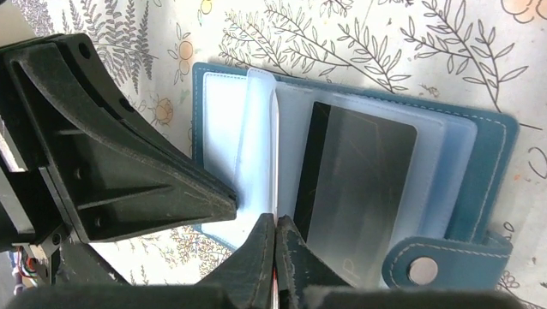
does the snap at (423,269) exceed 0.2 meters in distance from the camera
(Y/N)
N
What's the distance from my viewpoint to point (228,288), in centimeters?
7.6
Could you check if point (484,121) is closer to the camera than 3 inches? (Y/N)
N
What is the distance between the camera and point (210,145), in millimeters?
212
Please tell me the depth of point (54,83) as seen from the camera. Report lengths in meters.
0.165
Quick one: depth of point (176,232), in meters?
0.254
